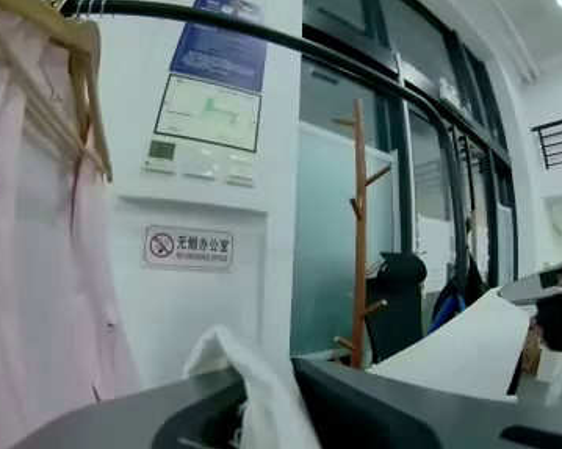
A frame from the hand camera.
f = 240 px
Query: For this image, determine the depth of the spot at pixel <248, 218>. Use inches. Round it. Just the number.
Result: 28
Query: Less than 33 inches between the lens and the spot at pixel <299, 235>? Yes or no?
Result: no
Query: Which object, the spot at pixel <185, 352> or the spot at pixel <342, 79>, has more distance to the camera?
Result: spot at pixel <342, 79>
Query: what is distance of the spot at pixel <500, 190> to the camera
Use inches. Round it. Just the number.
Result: 104
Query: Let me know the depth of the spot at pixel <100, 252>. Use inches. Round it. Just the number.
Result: 14
